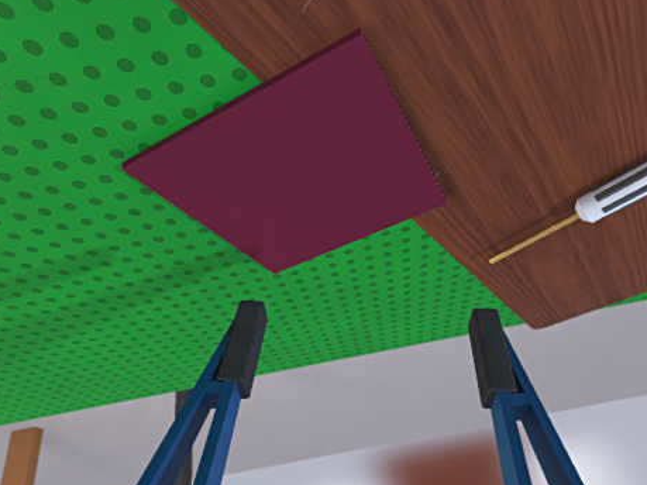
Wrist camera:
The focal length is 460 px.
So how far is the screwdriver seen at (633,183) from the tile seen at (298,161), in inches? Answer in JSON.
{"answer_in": 6}
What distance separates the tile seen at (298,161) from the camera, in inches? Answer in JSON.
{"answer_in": 7}
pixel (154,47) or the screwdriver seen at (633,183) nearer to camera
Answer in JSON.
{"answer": "pixel (154,47)"}
